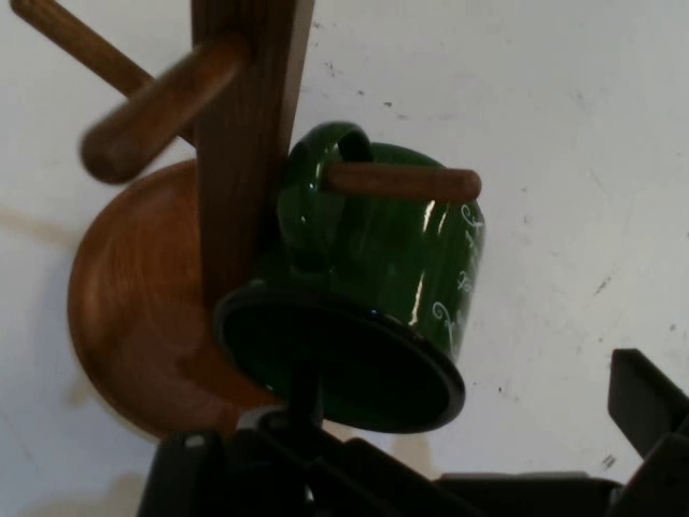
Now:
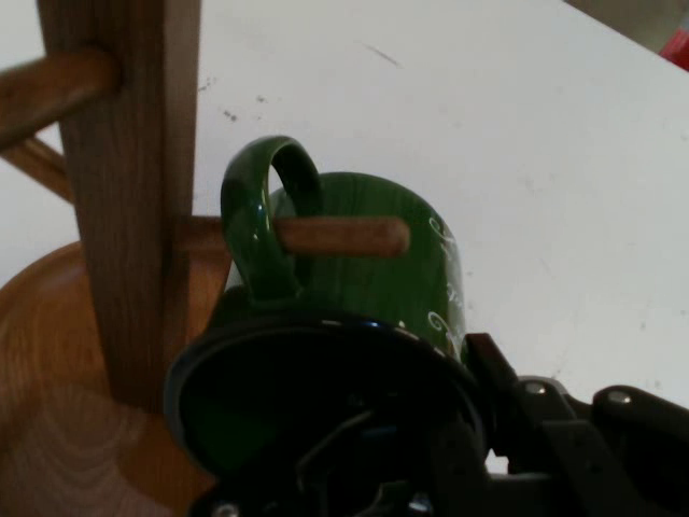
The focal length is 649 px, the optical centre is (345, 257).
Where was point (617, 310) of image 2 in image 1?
[664, 218]
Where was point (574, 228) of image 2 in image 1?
[624, 140]
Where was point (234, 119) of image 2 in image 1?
hidden
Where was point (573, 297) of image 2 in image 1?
[622, 207]
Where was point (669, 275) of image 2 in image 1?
out of view
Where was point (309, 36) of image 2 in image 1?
out of view
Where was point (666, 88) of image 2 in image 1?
out of view
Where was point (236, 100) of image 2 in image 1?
hidden
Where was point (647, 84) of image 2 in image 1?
out of view
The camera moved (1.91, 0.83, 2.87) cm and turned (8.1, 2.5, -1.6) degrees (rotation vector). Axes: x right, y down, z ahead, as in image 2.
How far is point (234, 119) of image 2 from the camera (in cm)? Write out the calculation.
Same point in image 1: hidden, so can't triangulate
Estimated depth ≈ 39.2 cm
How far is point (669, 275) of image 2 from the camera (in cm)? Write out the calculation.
Same point in image 1: out of view, so can't triangulate
Estimated depth ≈ 40.0 cm
